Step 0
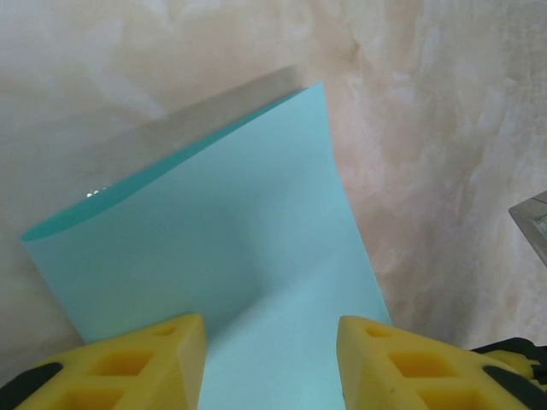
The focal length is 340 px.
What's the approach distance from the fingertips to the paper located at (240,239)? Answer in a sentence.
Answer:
Only counting the approach direction, the paper located at (240,239) is forward of the fingertip plane by 1.8 cm.
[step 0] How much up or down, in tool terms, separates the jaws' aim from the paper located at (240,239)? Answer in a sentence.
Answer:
To bring the jaws onto the paper located at (240,239) vertically in the wrist view, the gripper should travel 1.9 cm up.
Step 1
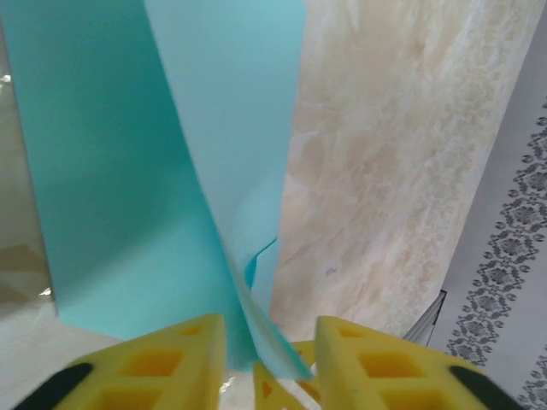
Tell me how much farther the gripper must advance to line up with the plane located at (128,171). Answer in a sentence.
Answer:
Looking down the gripper's axis, the fingertips are behind the plane located at (128,171) by 2.0 cm.
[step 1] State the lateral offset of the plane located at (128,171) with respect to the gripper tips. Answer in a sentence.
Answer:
The horizontal offset in the image from the tool tip to the plane located at (128,171) is 4.0 cm to the left.
